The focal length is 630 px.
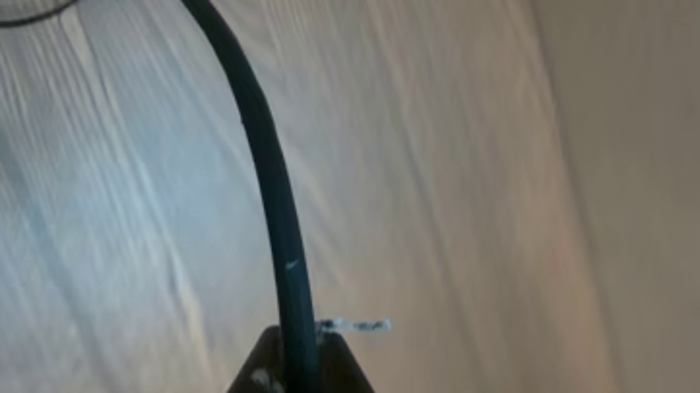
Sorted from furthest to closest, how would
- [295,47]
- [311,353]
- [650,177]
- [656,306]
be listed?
1. [656,306]
2. [650,177]
3. [295,47]
4. [311,353]

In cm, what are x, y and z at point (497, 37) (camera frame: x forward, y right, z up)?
(56.1, 13.1, 14.2)

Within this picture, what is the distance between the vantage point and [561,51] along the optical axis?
0.571 meters

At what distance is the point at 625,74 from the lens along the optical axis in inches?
20.86

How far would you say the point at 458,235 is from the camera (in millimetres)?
573

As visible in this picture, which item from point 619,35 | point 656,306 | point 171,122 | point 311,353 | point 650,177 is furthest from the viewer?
point 656,306

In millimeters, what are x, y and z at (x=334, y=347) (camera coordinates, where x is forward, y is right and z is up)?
(87, -2, -20)

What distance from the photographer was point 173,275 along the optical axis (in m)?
0.451

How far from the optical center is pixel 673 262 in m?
0.577

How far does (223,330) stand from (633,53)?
391mm

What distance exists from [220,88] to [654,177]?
0.374m

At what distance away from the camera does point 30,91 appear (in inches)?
15.11

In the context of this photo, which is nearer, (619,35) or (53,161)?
(53,161)

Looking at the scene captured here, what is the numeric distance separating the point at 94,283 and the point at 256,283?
0.119 meters

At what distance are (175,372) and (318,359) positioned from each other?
1.358 ft

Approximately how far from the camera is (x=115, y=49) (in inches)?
15.93

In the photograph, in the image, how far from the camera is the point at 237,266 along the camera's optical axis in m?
0.474

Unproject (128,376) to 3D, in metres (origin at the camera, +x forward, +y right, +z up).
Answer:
(0.447, -0.157, -0.127)

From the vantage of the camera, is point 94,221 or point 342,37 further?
point 342,37

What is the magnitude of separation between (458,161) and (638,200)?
16.6cm

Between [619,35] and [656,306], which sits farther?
[656,306]

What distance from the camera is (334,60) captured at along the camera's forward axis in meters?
0.486

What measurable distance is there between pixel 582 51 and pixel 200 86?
332 millimetres
